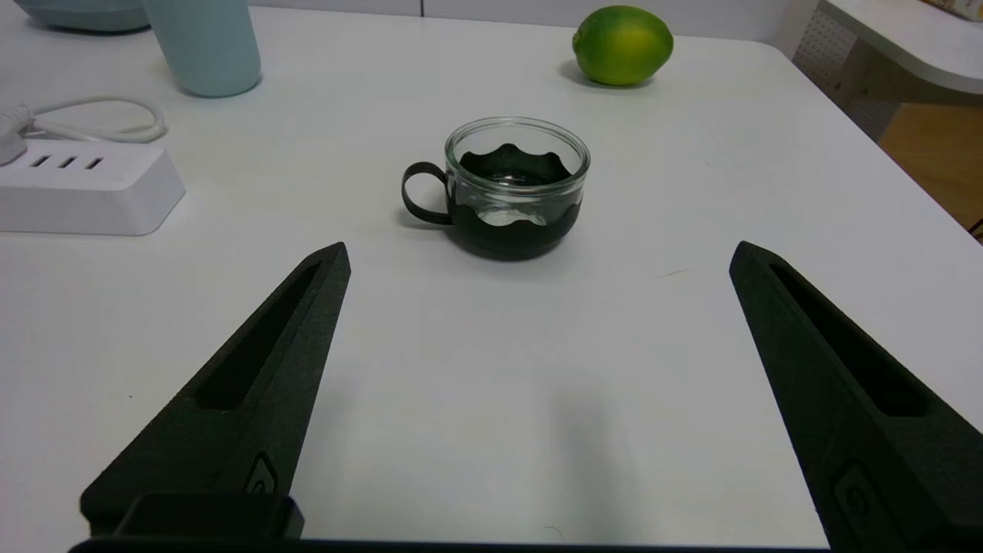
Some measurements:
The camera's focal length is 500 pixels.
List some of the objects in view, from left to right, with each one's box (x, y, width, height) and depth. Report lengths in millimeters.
1. white power strip: [0, 139, 185, 97]; 251 mm
2. light blue cup: [142, 0, 118, 97]; 372 mm
3. glass cup: [402, 117, 188, 141]; 241 mm
4. green lime: [573, 5, 101, 80]; 418 mm

